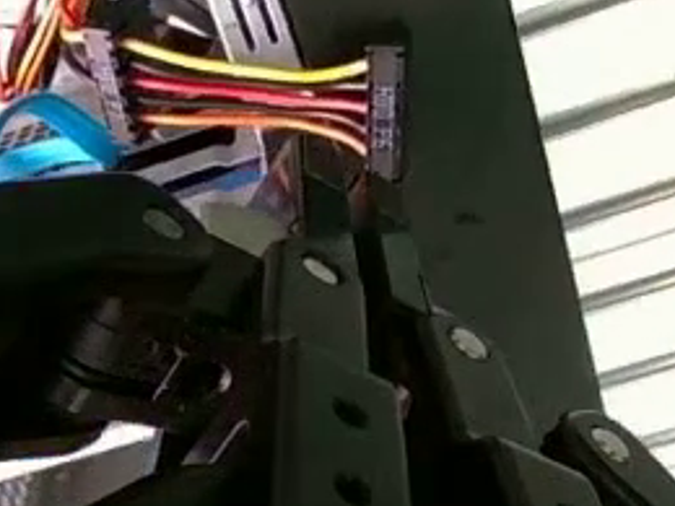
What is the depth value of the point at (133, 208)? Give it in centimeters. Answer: Roughly 11.2 cm.
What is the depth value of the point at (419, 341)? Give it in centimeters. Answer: Roughly 12.7 cm.
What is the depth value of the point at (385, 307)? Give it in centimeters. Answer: Roughly 13.5 cm.
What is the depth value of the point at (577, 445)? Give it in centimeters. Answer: Roughly 12.1 cm.
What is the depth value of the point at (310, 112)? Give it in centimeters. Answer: Roughly 17.8 cm.
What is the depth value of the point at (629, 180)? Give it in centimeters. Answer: Roughly 39.5 cm.
